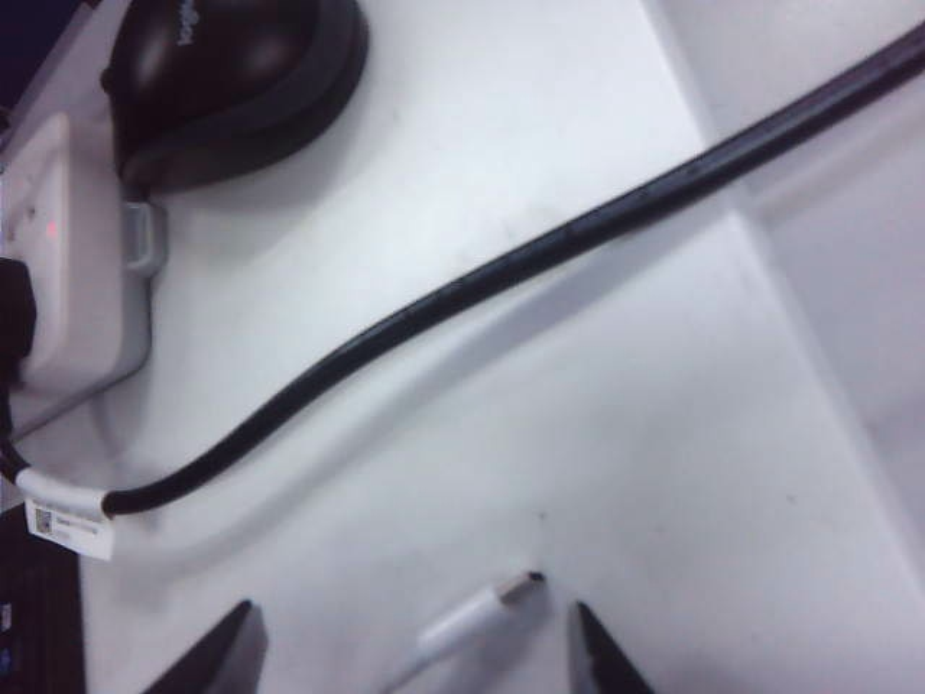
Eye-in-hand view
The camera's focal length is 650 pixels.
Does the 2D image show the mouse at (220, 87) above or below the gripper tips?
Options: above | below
above
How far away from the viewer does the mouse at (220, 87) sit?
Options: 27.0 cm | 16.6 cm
16.6 cm
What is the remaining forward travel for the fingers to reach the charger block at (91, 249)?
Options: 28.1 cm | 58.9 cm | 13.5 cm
13.5 cm
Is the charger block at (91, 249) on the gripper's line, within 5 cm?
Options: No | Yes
No
